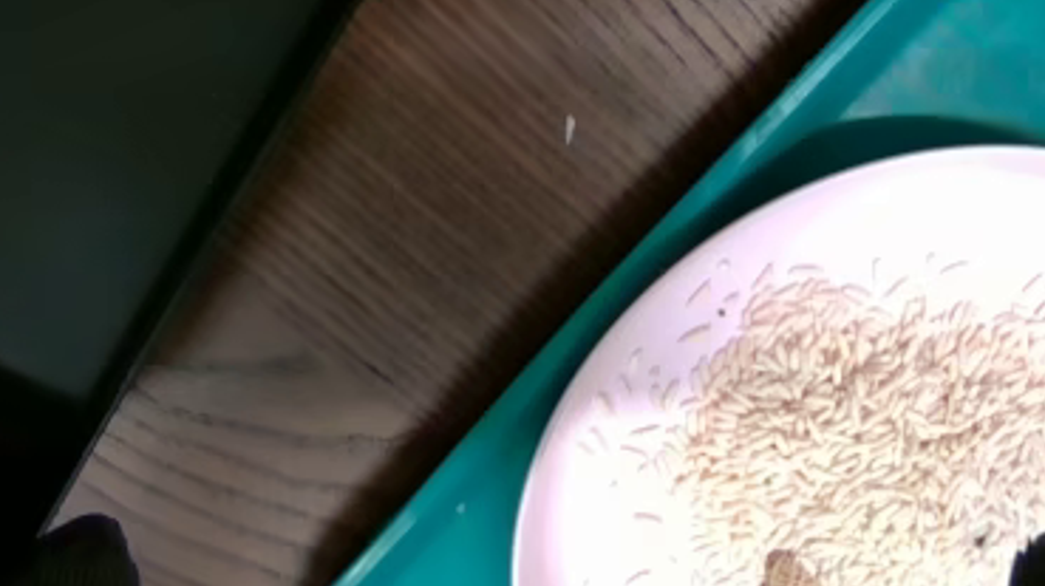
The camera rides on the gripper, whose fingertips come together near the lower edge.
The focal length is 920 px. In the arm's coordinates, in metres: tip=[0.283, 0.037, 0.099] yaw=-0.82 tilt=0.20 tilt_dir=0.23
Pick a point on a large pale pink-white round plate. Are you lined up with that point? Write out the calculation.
Large pale pink-white round plate: pixel (1012, 210)
Where the gripper would land: (527, 259)
Error right in the picture ≈ 0.099 m
Error up in the picture ≈ 0.013 m
Picture right, in the arm's axes = (cos(yaw), sin(yaw)) = (cos(-0.82), sin(-0.82)) = (0.682, -0.731)
Picture up, in the arm's axes = (-sin(yaw), cos(yaw)) = (0.731, 0.682)
Move = error right × picture right + error up × picture up = 0.099 × (0.682, -0.731) + 0.013 × (0.731, 0.682) = (0.077, -0.064) m
Target = tip + move = (0.283, 0.037) + (0.077, -0.064) = (0.360, -0.027) m
Length of the move = √(0.077² + (-0.064)²) = 0.100 m
Lined up (within 0.02 m)? 0.100 ≥ 0.02, so no
